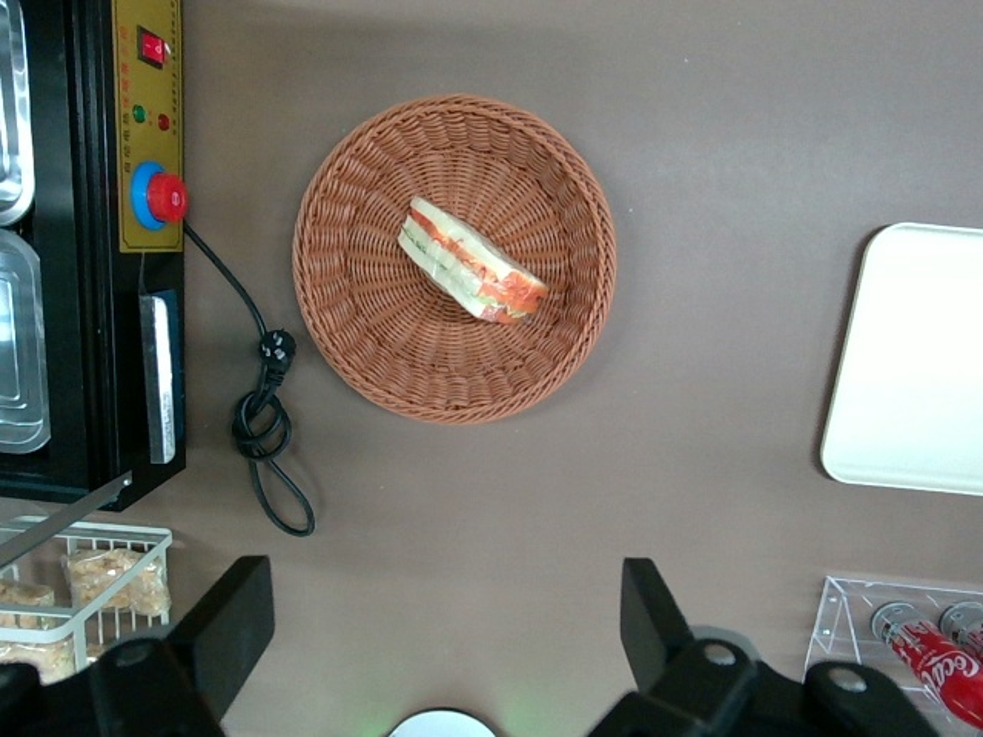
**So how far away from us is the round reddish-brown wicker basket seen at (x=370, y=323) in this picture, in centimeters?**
around 59 cm

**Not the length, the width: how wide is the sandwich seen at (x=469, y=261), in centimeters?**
around 5 cm

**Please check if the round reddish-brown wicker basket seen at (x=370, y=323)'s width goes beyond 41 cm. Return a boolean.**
false

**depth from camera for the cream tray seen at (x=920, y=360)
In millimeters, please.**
around 592 mm

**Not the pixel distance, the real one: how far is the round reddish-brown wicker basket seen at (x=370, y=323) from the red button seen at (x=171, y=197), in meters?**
around 0.20 m

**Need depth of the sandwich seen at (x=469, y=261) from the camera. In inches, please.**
around 19 in

